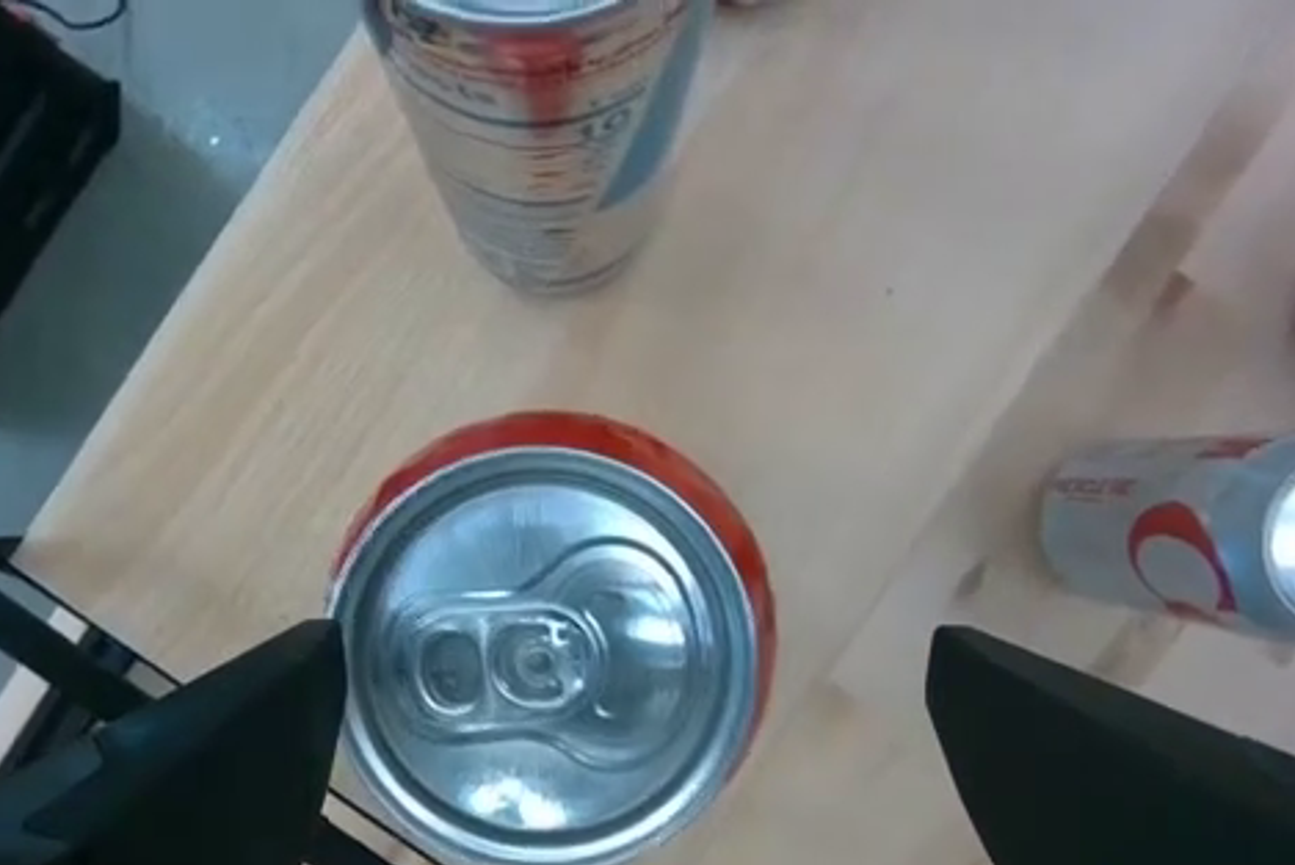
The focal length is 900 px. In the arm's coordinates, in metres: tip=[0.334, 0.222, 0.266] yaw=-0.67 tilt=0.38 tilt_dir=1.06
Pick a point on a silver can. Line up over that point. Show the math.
Silver can: at (539, 84)
Spot straight below the gripper: (639, 654)
Error right in the image ≈ -0.012 m
Error up in the image ≈ 0.072 m
Image right, in the arm's axes = (cos(yaw), sin(yaw)) = (cos(-0.67), sin(-0.67)) = (0.784, -0.621)
Image up, in the arm's axes = (-sin(yaw), cos(yaw)) = (0.621, 0.784)
Move = error right × image right + error up × image up = -0.012 × (0.784, -0.621) + 0.072 × (0.621, 0.784) = (0.035, 0.064) m
Goal = tip + move = (0.334, 0.222) + (0.035, 0.064) = (0.369, 0.286) m
Length of the move = √(0.035² + 0.064²) = 0.073 m
Lined up before the move (within 0.02 m)? 0.073 ≥ 0.02, so no
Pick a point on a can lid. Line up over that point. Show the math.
Can lid: at (539, 606)
Spot straight below the gripper: (639, 654)
Error right in the image ≈ -0.013 m
Error up in the image ≈ 0.006 m
Image right, in the arm's axes = (cos(yaw), sin(yaw)) = (cos(-0.67), sin(-0.67)) = (0.784, -0.621)
Image up, in the arm's axes = (-sin(yaw), cos(yaw)) = (0.621, 0.784)
Move = error right × image right + error up × image up = -0.013 × (0.784, -0.621) + 0.006 × (0.621, 0.784) = (-0.006, 0.013) m
Goal = tip + move = (0.334, 0.222) + (-0.006, 0.013) = (0.328, 0.235) m
Length of the move = √((-0.006)² + 0.013²) = 0.014 m
Lined up before the move (within 0.02 m)? 0.014 < 0.02, so yes
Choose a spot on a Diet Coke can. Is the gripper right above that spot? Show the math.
Diet Coke can: at (1257, 534)
Spot straight below the gripper: (639, 654)
Error right in the image ≈ 0.180 m
Error up in the image ≈ 0.015 m
Image right, in the arm's axes = (cos(yaw), sin(yaw)) = (cos(-0.67), sin(-0.67)) = (0.784, -0.621)
Image up, in the arm's axes = (-sin(yaw), cos(yaw)) = (0.621, 0.784)
Move = error right × image right + error up × image up = 0.180 × (0.784, -0.621) + 0.015 × (0.621, 0.784) = (0.150, -0.100) m
Goal = tip + move = (0.334, 0.222) + (0.150, -0.100) = (0.484, 0.122) m
Length of the move = √(0.150² + (-0.100)²) = 0.180 m
Lined up (within 0.02 m)? 0.180 ≥ 0.02, so no
